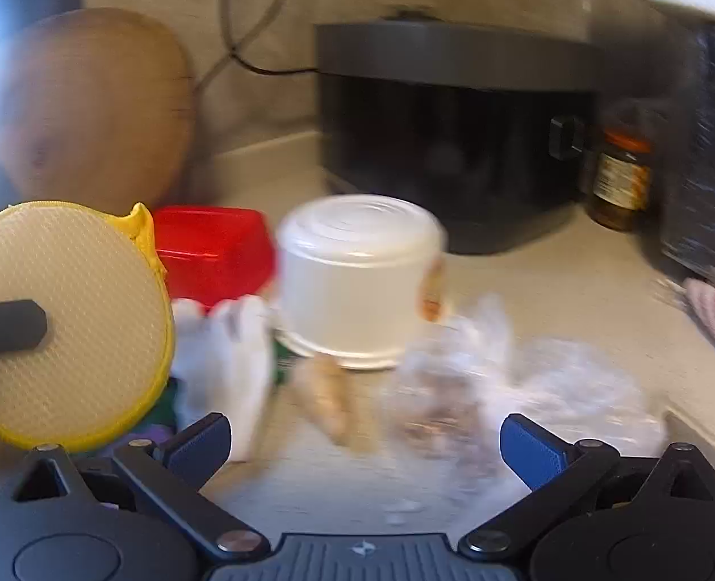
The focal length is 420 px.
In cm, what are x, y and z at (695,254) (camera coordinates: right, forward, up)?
(31.3, 30.3, 3.9)

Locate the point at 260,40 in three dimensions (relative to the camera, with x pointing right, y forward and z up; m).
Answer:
(-0.137, 0.515, 0.355)

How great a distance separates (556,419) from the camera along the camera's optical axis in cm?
19.3

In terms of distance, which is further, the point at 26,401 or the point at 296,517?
the point at 296,517

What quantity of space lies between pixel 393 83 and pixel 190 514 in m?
0.366

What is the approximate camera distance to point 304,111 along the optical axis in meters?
0.607

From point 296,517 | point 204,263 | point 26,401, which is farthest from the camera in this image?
point 204,263

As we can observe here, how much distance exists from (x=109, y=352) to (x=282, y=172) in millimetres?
519

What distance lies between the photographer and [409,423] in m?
0.233

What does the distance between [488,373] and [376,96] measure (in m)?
0.275

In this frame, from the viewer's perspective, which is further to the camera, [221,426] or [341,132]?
[341,132]

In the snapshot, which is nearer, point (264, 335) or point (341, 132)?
point (264, 335)

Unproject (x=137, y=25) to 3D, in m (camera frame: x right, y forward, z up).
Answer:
(-0.244, 0.360, 0.299)

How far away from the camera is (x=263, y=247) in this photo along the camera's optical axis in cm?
38.1

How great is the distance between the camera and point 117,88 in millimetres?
373

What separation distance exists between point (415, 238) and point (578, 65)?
241mm

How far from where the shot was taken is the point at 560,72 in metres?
0.305

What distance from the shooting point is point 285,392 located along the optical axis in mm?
278

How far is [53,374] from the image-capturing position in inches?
4.84

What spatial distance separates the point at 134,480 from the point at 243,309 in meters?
0.232

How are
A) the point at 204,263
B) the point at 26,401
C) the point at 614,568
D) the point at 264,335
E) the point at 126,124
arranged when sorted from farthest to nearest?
the point at 126,124 → the point at 204,263 → the point at 264,335 → the point at 26,401 → the point at 614,568

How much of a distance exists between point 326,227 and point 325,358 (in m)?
0.092

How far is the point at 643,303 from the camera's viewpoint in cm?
32.5
